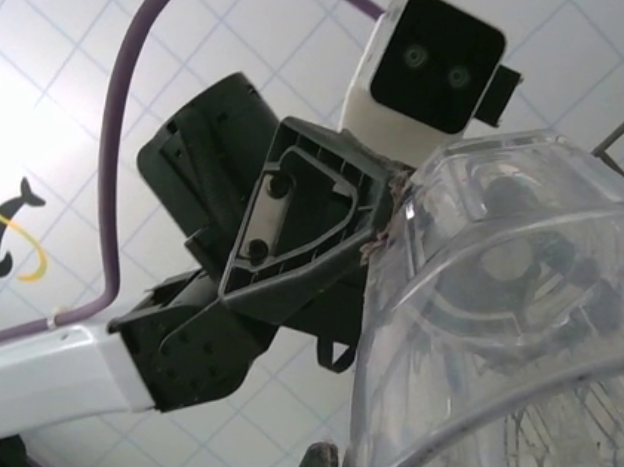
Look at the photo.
Work out which of the spot at (605, 30) and the spot at (451, 48) is closer to the camera.
The spot at (451, 48).
Work out which of the spot at (159, 384) and the spot at (393, 101) is closer to the camera.
The spot at (393, 101).
Work out which of the spot at (180, 83) and the spot at (396, 18) is closer to the camera.
The spot at (396, 18).
How far away from the viewer does the spot at (236, 406) sit? Use inches.
Around 28.9 inches.
